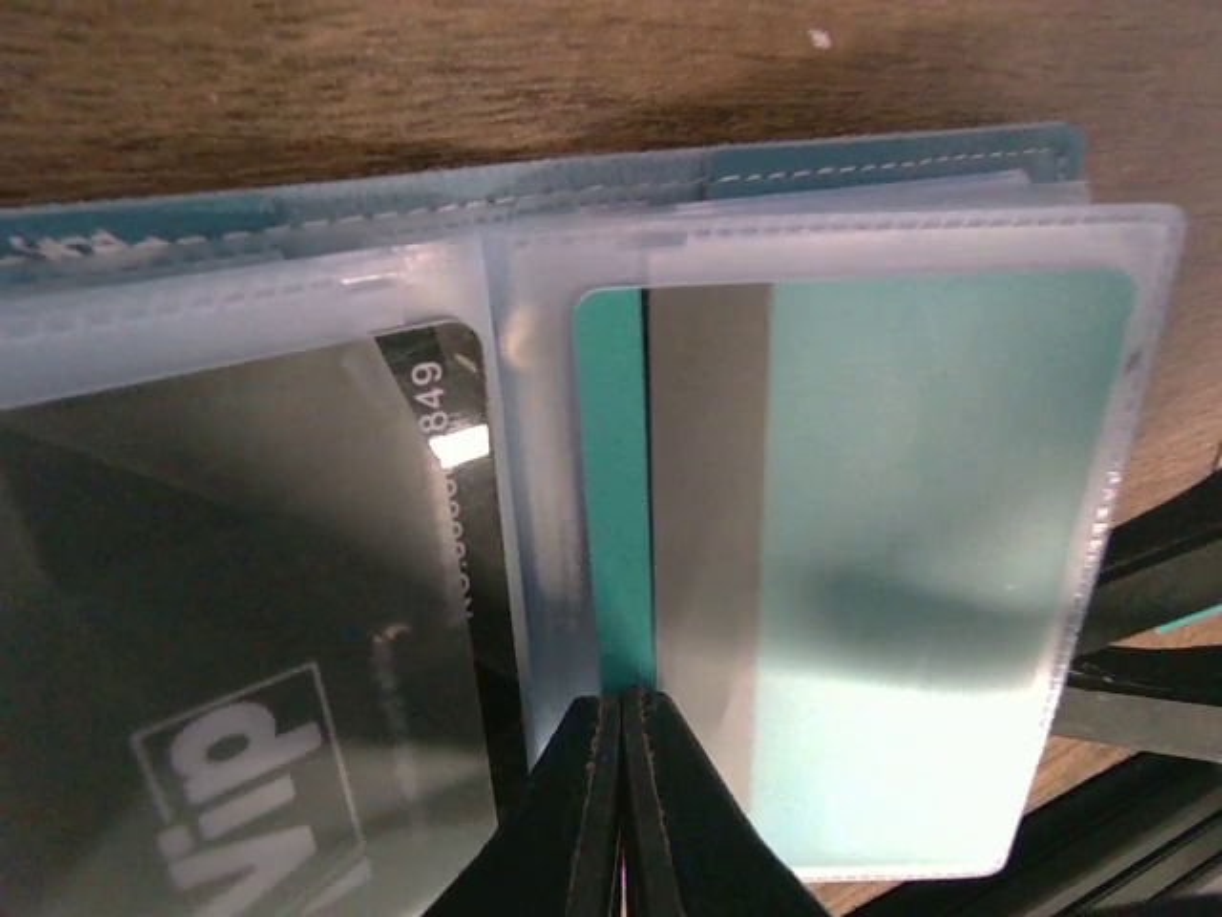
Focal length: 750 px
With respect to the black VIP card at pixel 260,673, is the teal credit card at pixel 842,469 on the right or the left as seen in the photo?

Right

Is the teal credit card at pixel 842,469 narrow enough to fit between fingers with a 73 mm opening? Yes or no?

Yes

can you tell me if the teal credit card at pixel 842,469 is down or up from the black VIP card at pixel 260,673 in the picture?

Up

